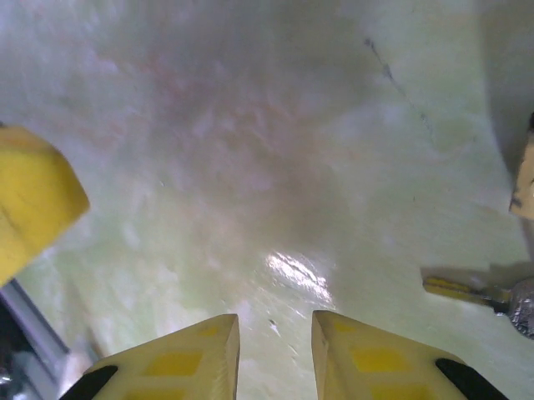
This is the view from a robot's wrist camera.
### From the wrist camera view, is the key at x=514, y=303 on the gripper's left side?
no

